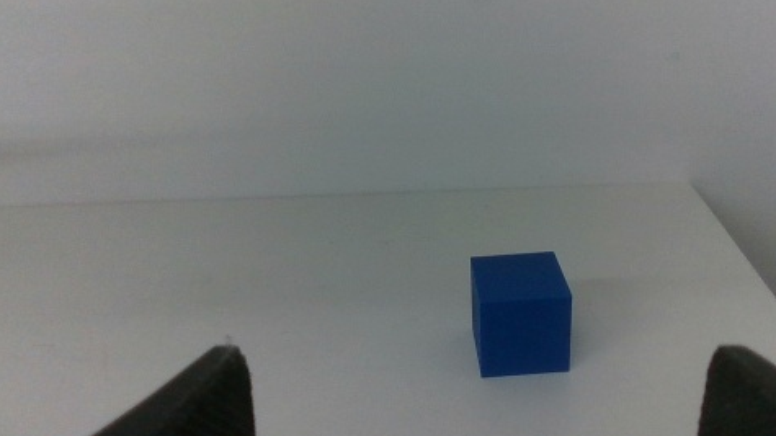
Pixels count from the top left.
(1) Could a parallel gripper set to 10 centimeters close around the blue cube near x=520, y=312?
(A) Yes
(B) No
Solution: A
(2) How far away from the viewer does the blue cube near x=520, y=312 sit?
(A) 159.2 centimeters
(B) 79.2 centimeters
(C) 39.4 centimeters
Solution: C
